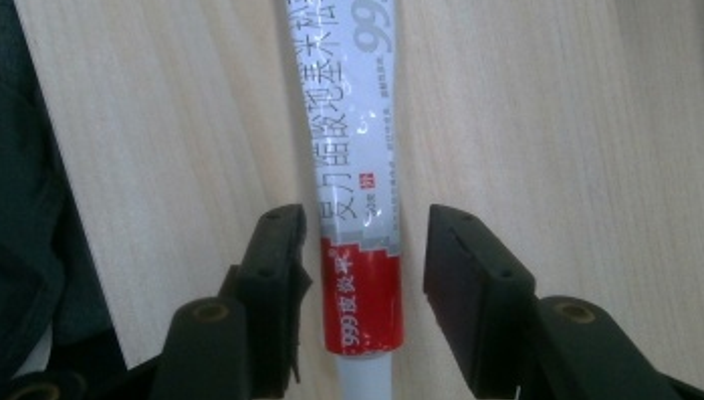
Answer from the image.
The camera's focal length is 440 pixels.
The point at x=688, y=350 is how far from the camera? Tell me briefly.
I'd estimate 138 mm.

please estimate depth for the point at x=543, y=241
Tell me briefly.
131 mm or so.

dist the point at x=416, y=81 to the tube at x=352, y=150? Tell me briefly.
About 31 mm.

